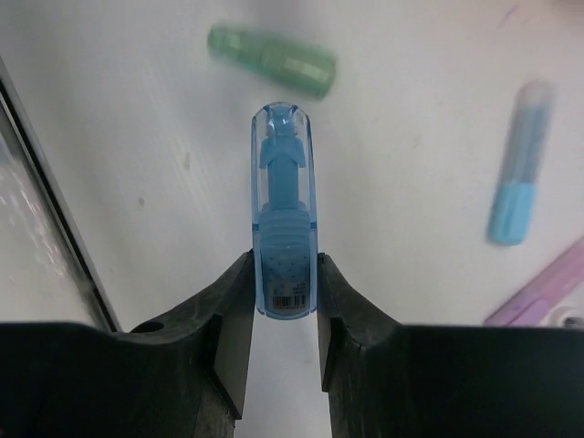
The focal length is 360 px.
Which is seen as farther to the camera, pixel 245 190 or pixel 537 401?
pixel 245 190

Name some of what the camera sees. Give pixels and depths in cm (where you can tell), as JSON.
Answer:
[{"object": "metal rail", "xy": [58, 227], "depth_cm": 23.0}, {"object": "clear blue marker", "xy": [285, 210]}]

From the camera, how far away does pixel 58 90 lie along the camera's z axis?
8.85 inches

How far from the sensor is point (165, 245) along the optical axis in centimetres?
24.1

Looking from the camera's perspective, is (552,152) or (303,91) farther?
(552,152)

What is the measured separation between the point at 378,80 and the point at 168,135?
5.79 inches

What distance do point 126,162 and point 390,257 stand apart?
192mm

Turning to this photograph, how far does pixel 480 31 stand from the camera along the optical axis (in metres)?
0.253

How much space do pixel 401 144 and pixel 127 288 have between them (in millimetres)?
213

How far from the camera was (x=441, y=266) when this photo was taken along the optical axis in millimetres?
265

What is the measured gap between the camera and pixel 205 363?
0.066 m

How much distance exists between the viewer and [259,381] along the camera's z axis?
0.256 metres

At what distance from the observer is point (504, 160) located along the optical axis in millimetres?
263

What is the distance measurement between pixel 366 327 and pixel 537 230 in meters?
0.259

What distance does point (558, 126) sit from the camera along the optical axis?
26.6 cm

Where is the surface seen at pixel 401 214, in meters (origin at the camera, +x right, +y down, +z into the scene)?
(0.073, -0.001, 0.258)

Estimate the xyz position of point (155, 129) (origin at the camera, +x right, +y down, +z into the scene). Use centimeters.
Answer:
(-9.5, -5.7, 23.3)

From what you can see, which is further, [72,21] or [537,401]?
[72,21]
